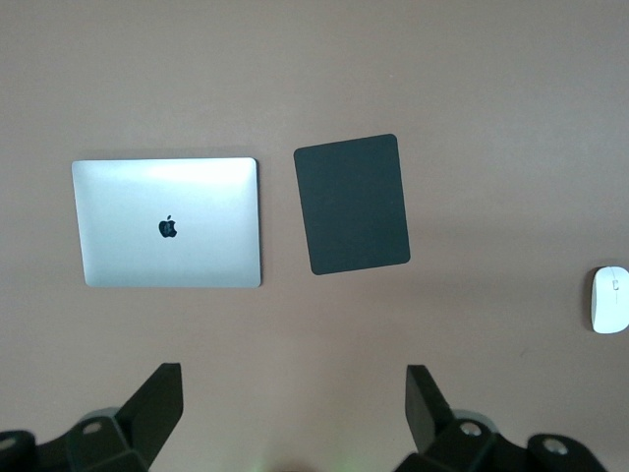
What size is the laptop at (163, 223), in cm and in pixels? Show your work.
Actual size ≈ 30.2 cm
Edges: (79, 225), (258, 222)
Apparent size = √((258 - 79)² + (225 - 222)²) = 179 px
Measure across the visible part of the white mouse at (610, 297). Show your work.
Actual size ≈ 11.1 cm
Edges: (610, 266), (610, 332)
Apparent size = 332 - 266 = 66 px
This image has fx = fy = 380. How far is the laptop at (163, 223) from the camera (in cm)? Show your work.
Distance from the camera = focal length · actual size / apparent size = 380 · 30.2 / 179 = 64.1 cm
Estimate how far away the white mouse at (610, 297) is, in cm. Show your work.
Distance from the camera = focal length · actual size / apparent size = 380 · 11.1 / 66 = 63.9 cm
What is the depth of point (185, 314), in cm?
65.3
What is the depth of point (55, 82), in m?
0.599
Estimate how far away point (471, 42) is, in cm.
56.7
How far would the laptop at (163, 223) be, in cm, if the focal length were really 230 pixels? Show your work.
Distance from the camera = focal length · actual size / apparent size = 230 · 30.2 / 179 = 38.8 cm
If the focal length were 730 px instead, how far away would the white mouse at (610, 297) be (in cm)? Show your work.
Distance from the camera = focal length · actual size / apparent size = 730 · 11.1 / 66 = 122.8 cm
